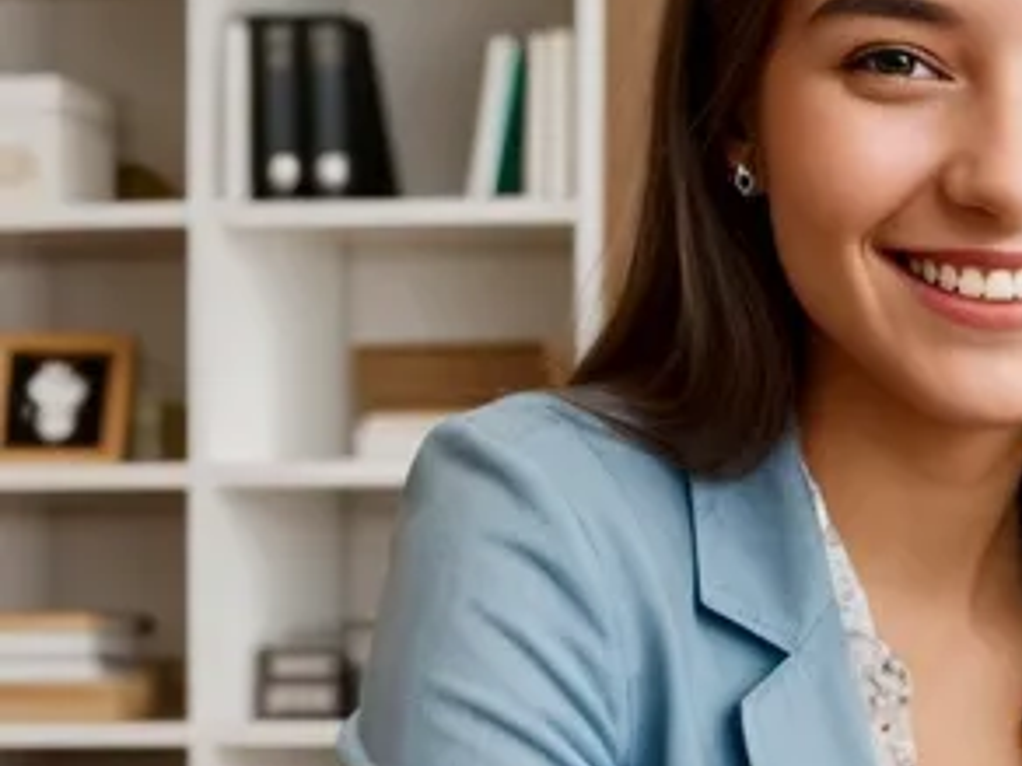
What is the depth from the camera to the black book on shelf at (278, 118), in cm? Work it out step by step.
Edge pixels: (277, 15), (280, 199)
True span across the view ≈ 22.0 cm
Span in the image = sqrt((280 - 277)^2 + (199 - 15)^2) = 184 px
Focal length ≈ 3080 px
Depth = focal length * true span / span in the image = 3080 * 22.0 / 184 = 368.3 cm
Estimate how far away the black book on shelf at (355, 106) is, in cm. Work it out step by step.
Edge pixels: (347, 16), (353, 197)
True span across the view ≈ 21.7 cm
Span in the image = sqrt((353 - 347)^2 + (197 - 16)^2) = 181 px
Depth = focal length * true span / span in the image = 3080 * 21.7 / 181 = 369.3 cm
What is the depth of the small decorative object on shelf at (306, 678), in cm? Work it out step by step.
Edge pixels: (255, 678), (358, 678)
True span across the view ≈ 12.3 cm
Span in the image = 358 - 255 = 103 px
Depth = focal length * true span / span in the image = 3080 * 12.3 / 103 = 367.8 cm
